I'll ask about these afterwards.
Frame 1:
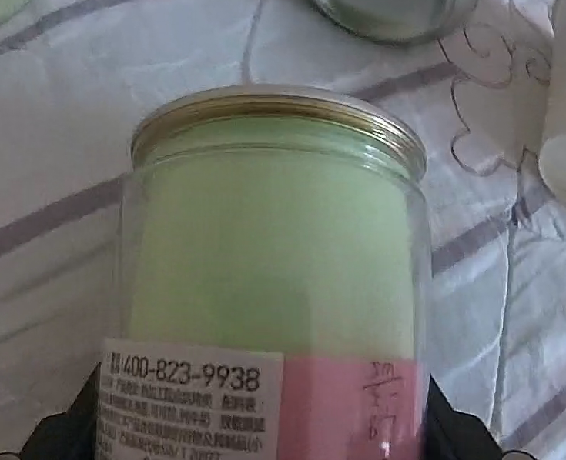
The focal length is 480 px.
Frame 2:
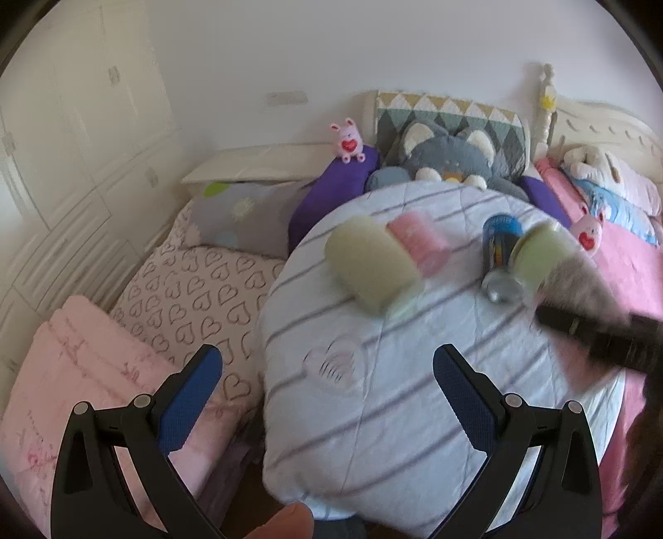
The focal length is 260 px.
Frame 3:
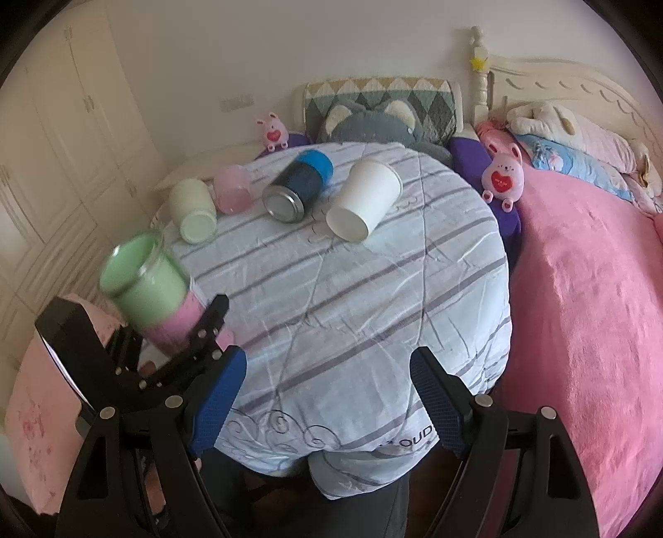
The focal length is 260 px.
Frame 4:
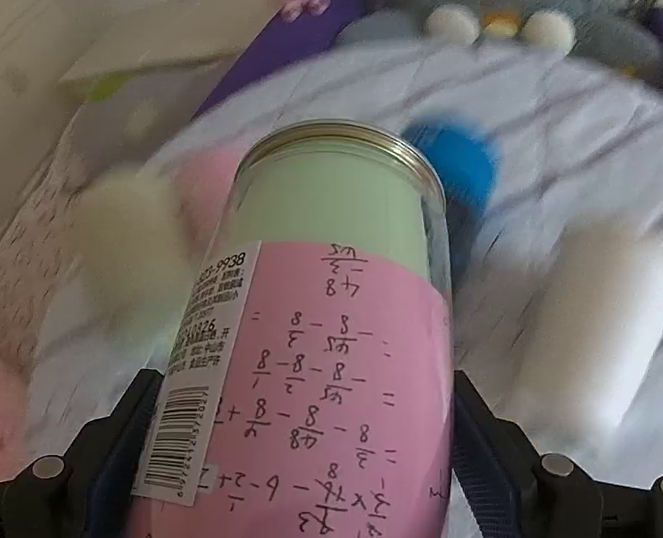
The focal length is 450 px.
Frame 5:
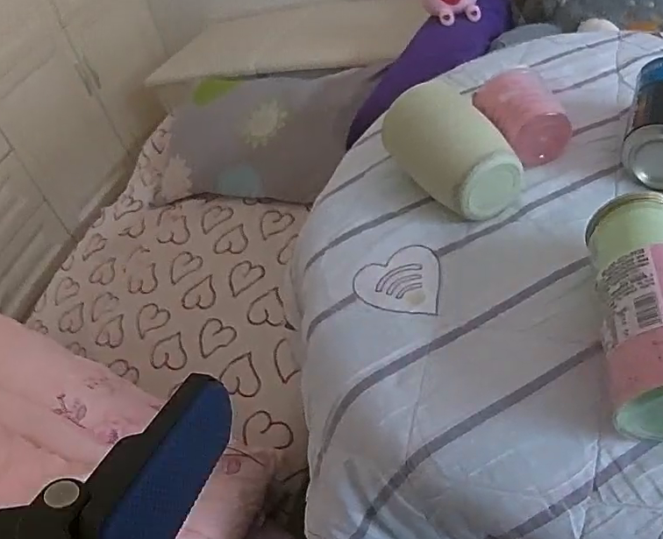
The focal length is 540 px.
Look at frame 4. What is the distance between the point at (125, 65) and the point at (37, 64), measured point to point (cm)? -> about 73 centimetres
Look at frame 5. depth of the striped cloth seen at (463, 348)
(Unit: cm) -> about 32 centimetres
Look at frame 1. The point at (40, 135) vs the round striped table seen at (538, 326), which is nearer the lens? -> the point at (40, 135)
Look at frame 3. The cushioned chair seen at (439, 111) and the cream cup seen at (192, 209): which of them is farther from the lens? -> the cushioned chair
